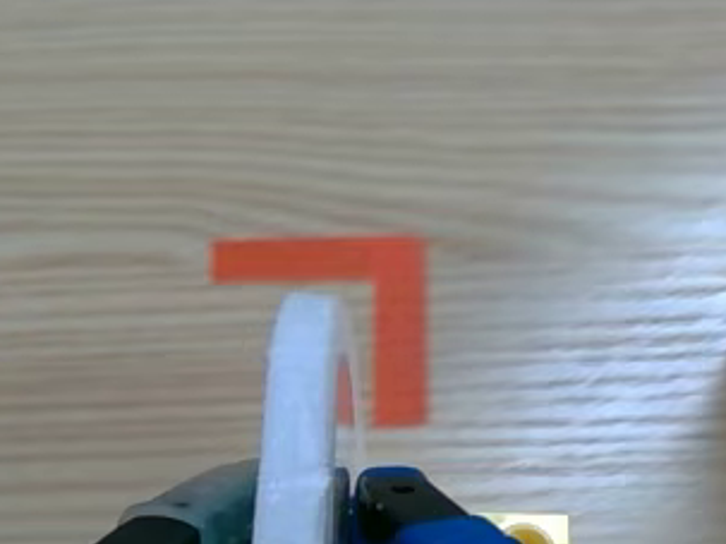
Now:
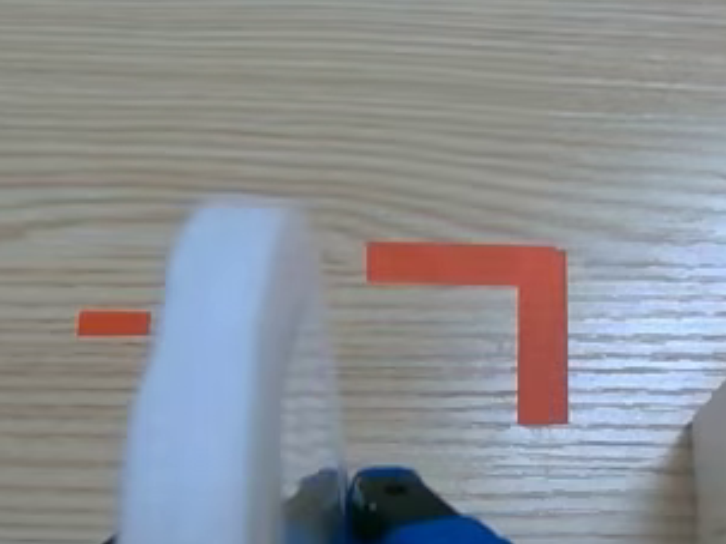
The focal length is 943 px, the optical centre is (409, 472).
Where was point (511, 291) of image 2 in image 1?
[367, 285]
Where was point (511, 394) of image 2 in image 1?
[368, 395]
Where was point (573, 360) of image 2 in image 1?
[435, 356]
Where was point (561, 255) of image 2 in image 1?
[421, 244]
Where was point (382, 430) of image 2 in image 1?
[225, 440]
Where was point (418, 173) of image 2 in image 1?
[266, 167]
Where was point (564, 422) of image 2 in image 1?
[425, 423]
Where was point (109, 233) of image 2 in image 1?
out of view
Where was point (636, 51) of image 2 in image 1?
[500, 27]
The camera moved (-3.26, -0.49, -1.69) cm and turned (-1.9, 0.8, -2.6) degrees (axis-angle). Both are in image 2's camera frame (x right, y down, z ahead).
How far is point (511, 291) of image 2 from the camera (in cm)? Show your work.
Same point in image 1: (367, 285)
Lens distortion: small
With the camera's turn undone = (367, 285) rotated by (1.9, -0.8, 2.6) degrees = (363, 250)
Shift in x = 363 − 511 = -148 px
Pixels from centre = 363 − 409 = -46 px
Depth = (focal length × move right − pixels from centre × move ahead) / shift = (943 × (-3.26) − (-46) × (-1.69)) / (-148) = (-3074.18 − 77.74) / (-148) = -3151.92 / (-148) = 21.3 cm
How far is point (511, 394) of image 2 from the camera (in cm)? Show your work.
Same point in image 1: (368, 395)
Lens distortion: small
With the camera's turn undone = (368, 395) rotated by (1.9, -0.8, 2.6) degrees = (359, 361)
Shift in x = 359 − 511 = -152 px
Pixels from centre = 359 − 409 = -50 px
Depth = (focal length × move right − pixels from centre × move ahead) / shift = (943 × (-3.26) − (-50) × (-1.69)) / (-152) = (-3074.18 − 84.5) / (-152) = -3158.68 / (-152) = 20.8 cm
